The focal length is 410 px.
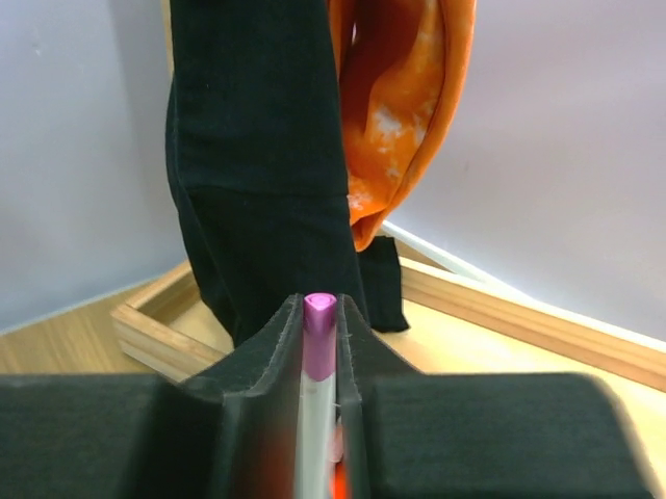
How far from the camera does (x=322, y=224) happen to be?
172 mm

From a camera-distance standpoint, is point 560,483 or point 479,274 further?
point 479,274

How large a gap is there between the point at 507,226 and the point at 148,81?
0.458m

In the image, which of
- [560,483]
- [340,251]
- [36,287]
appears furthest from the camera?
[36,287]

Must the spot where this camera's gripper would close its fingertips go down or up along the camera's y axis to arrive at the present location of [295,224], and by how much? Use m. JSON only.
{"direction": "up", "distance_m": 0.031}

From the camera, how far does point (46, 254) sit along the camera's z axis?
17.69 inches

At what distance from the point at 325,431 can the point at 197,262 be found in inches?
5.64

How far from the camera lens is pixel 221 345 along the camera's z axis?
0.412 m

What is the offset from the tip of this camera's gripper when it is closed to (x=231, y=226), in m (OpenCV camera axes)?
(-0.035, -0.030, 0.011)

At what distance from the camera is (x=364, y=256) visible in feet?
1.560

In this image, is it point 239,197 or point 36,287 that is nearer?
point 239,197

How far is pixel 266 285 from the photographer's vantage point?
0.587 ft

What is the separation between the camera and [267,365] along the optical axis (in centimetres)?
8.6

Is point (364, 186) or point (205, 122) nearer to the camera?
point (205, 122)

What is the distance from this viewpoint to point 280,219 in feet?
0.532

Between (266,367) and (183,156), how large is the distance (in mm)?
96

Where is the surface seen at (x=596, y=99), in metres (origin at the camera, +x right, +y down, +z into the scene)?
(0.263, -0.154, 0.407)

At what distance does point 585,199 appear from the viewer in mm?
445

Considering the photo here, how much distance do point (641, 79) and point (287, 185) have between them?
397 mm

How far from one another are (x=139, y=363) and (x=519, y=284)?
461mm

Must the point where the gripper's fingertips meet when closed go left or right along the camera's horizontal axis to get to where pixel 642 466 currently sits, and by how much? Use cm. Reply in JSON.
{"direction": "right", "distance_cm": 2.9}

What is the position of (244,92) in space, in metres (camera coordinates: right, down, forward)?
(-0.031, -0.054, 0.138)

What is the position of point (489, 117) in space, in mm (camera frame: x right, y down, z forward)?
(189, -164, 498)

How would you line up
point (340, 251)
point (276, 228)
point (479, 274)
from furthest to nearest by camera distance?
point (479, 274) > point (340, 251) > point (276, 228)

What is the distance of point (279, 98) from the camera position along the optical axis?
14.2 centimetres

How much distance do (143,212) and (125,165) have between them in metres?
0.064

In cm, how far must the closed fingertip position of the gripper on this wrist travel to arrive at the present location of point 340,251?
4.2
